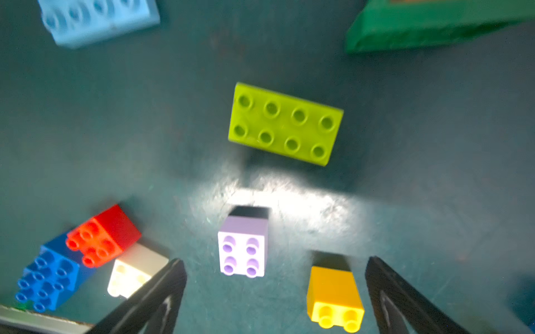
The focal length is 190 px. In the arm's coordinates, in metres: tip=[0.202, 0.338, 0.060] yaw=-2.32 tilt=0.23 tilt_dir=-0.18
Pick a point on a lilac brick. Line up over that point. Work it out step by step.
Lilac brick: pixel (243, 245)
Going straight down, the gripper lands at: (280, 217)
Gap right in the image ≈ -0.024 m
Gap up in the image ≈ -0.011 m
Image right, in the arm's axes = (cos(yaw), sin(yaw)) = (cos(-2.32), sin(-2.32)) = (-0.681, -0.732)
Image up, in the arm's axes = (-sin(yaw), cos(yaw)) = (0.732, -0.681)
Move = gap right · image right + gap up · image up = -0.024 · (-0.681, -0.732) + (-0.011) · (0.732, -0.681) = (0.008, 0.025) m
New position = tip + move = (0.202, 0.338) + (0.008, 0.025) = (0.210, 0.363) m
Length of the move = √(0.008² + 0.025²) = 0.026 m
Lined up to begin with (within 0.02 m)? 0.026 ≥ 0.02, so no
